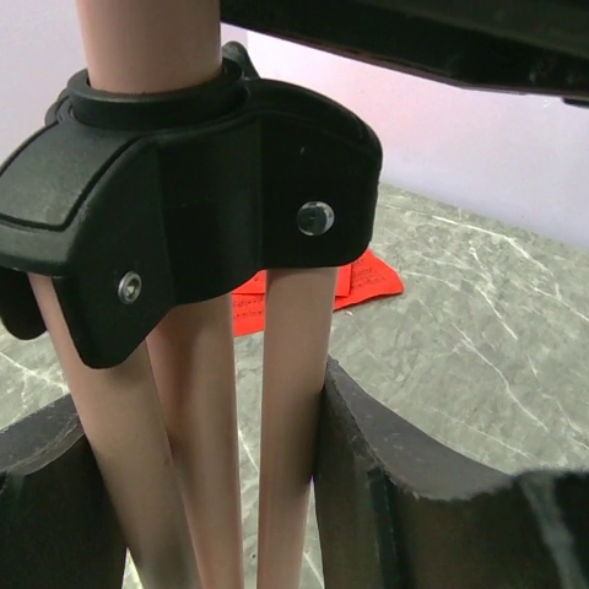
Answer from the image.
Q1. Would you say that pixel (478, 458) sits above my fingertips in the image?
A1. no

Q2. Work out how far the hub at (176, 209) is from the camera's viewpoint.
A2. approx. 2.9 in

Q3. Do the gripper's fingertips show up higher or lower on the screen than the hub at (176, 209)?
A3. lower

